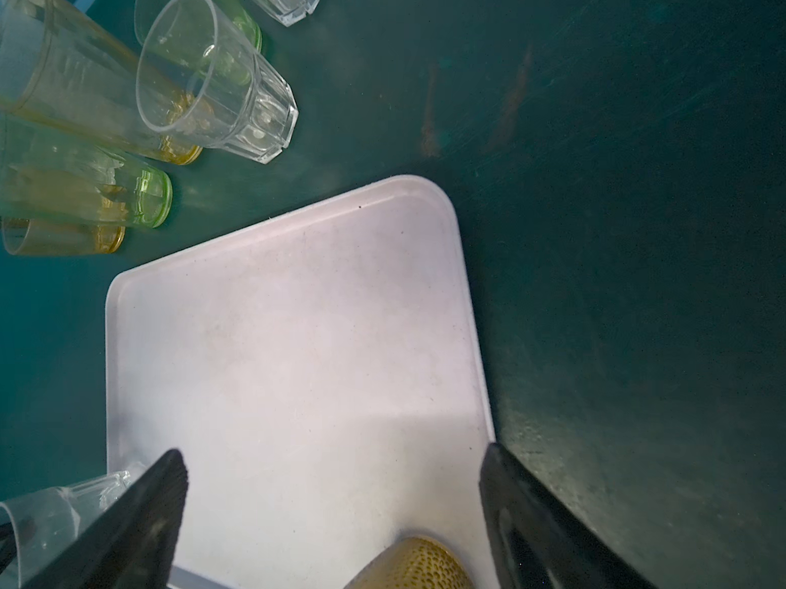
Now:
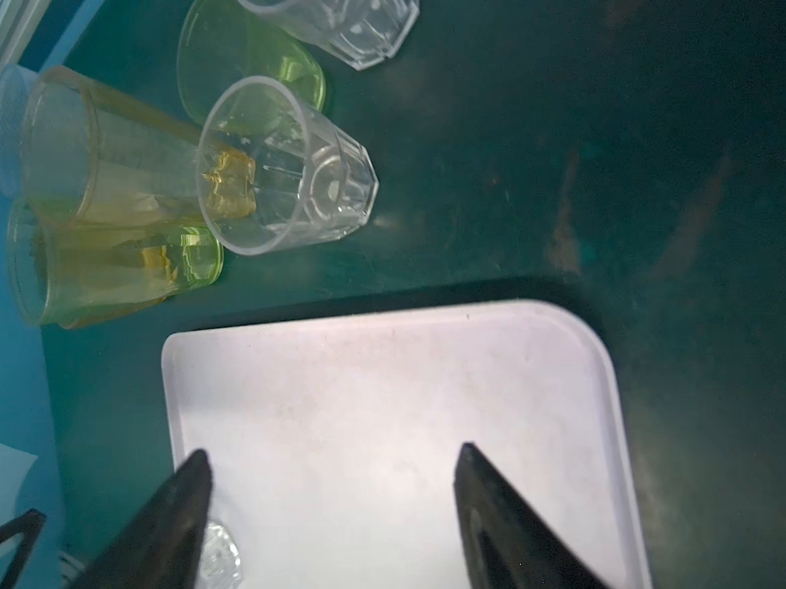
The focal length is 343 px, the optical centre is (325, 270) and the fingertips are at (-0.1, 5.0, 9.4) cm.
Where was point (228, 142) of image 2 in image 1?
[171, 73]
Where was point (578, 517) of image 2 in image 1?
[439, 362]
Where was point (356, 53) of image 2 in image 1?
[284, 9]
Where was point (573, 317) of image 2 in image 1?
[432, 185]
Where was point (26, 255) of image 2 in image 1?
out of view
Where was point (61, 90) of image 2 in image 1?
[27, 8]
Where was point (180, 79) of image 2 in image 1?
[136, 19]
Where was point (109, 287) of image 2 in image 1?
[55, 190]
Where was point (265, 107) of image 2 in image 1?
[200, 30]
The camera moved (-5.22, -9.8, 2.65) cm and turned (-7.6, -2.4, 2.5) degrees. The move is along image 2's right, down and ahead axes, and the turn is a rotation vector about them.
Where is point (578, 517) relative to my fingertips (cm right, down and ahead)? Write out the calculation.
Same point in image 1: (439, 362)
Lens distortion: small
Without the rotation = (439, 362) rotated by (7.6, 2.4, -2.5) degrees = (455, 310)
Parallax in y = 310 - 517 = -207 px
Pixels from centre = 310 - 270 = 40 px
Depth = (focal length * move down - pixels from centre * move ahead) / parallax = (343 * (-9.8) - 40 * 2.65) / (-207) = (-3361.4 - 106) / (-207) = -3467.4 / (-207) = 16.8 cm
Right of the camera ≈ 12.4 cm
Down from the camera ≈ 11.4 cm
Offset = (right, down, depth) - fingertips = (12.4, 11.4, 16.8) - (-0.1, 5.0, 9.4) = (12.5, 6.4, 7.4) cm
Between the fingers? no
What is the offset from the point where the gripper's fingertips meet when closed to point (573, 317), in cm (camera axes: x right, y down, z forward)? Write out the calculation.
Same point in image 1: (432, 185)
Lens distortion: small
Without the rotation = (432, 185) rotated by (7.6, 2.4, -2.5) degrees = (448, 128)
Parallax in y = 128 - 317 = -189 px
Pixels from centre = 128 - 270 = -142 px
Depth = (focal length * move down - pixels from centre * move ahead) / parallax = (343 * (-9.8) - (-142) * 2.65) / (-189) = (-3361.4 - (-376.3)) / (-189) = -2985.1 / (-189) = 15.8 cm
Right of the camera ≈ 11.5 cm
Down from the camera ≈ 2.0 cm
Offset = (right, down, depth) - fingertips = (11.5, 2.0, 15.8) - (-0.1, 5.0, 9.4) = (11.6, -3.0, 6.4) cm
Between the fingers? no
